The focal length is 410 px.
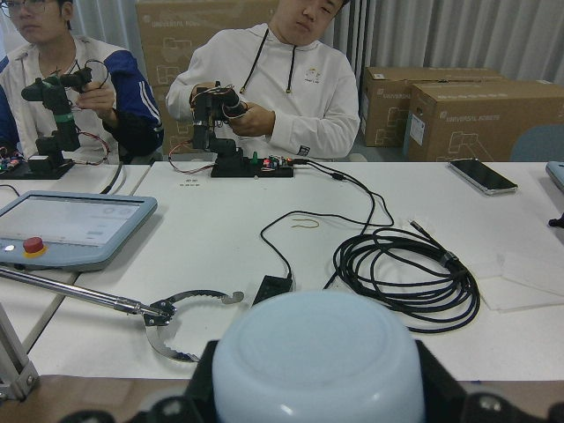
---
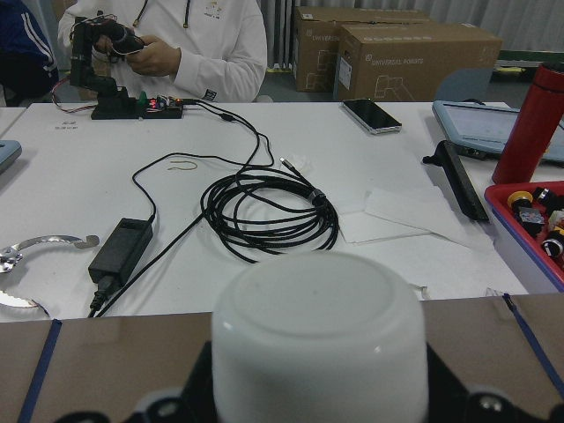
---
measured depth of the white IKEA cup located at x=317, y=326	10.2 cm
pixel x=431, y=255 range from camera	61.6 cm
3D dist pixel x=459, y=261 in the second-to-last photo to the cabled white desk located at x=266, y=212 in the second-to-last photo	37.4 cm
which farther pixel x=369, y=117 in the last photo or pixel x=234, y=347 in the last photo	pixel x=369, y=117 in the last photo
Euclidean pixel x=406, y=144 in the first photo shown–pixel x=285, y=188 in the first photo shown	208.2 cm
